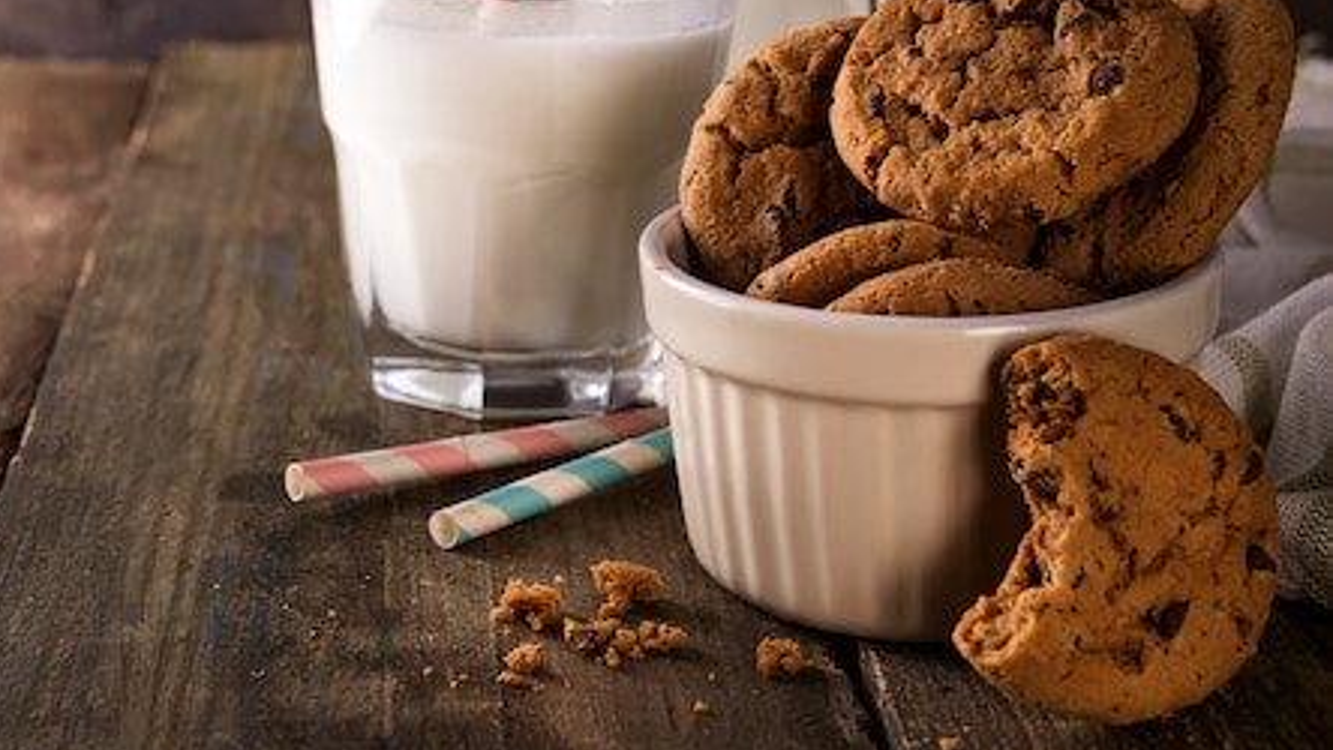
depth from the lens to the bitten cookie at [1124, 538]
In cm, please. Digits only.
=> 54.6
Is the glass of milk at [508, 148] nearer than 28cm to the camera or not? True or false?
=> false
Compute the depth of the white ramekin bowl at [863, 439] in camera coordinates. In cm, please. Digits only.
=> 57.6
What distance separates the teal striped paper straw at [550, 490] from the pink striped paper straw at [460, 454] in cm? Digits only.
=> 2.3
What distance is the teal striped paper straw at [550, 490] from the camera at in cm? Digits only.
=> 63.8
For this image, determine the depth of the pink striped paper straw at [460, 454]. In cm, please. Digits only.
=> 65.4
